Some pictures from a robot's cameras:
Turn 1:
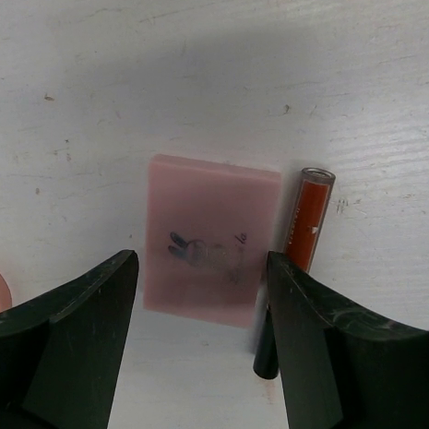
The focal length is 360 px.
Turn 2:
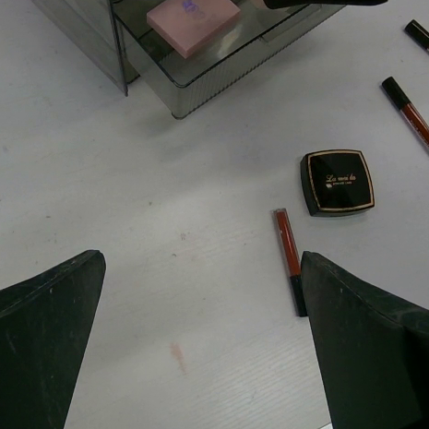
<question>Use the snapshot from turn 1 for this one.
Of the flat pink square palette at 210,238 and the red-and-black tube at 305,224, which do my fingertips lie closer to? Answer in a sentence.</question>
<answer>Between the flat pink square palette at 210,238 and the red-and-black tube at 305,224, my fingertips are closest to the flat pink square palette.</answer>
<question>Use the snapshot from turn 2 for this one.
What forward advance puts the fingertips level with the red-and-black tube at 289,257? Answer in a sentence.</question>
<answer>Ignoring sideways offset, the red-and-black tube at 289,257 is ahead of the fingertips along the tool axis by 10.9 cm.</answer>
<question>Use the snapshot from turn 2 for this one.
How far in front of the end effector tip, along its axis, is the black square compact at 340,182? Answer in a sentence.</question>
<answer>Moving straight along its axis, the tool tip reaches the level of the black square compact at 340,182 after 17.4 cm.</answer>
